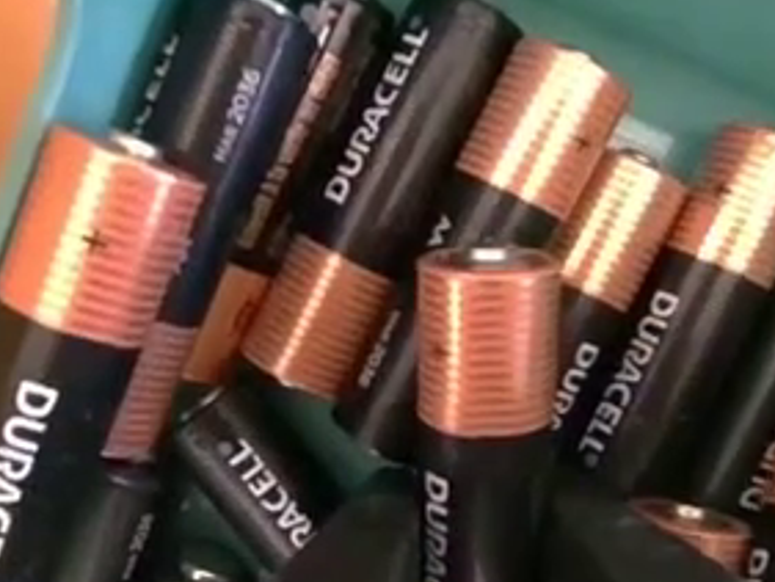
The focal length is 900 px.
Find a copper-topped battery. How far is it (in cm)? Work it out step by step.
Location: (718, 530)
Edge pixels: (660, 500), (747, 554)
Apparent size = √((747 − 660)² + (554 − 500)²) = 102 px
True size ≈ 1.1 cm
Distance = focal length × true size ÷ apparent size = 900 × 1.1 ÷ 102 = 9.7 cm
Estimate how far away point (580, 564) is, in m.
0.08
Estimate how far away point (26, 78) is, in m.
0.07
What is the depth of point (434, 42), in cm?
9.6
